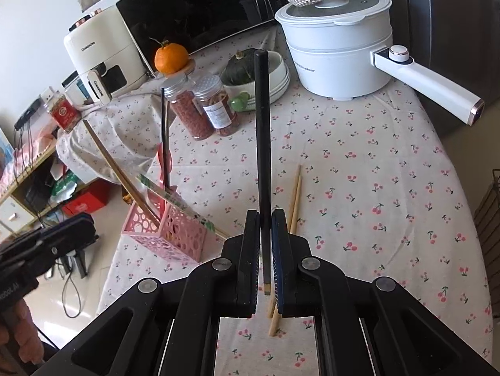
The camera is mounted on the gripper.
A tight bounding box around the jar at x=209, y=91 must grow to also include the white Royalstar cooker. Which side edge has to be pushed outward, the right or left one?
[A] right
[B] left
A
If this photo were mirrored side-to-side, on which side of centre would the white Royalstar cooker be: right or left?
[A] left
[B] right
A
